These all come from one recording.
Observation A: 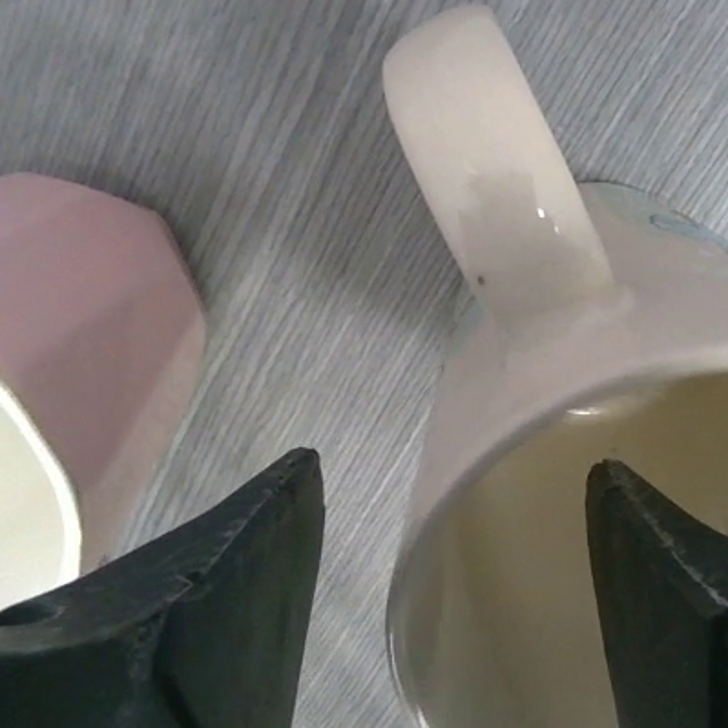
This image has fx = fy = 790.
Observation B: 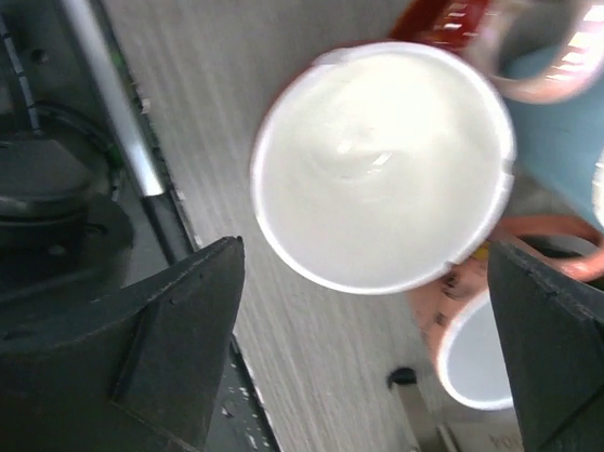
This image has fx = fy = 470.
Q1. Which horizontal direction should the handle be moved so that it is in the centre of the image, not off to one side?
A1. Left

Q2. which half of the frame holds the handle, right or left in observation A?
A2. Right

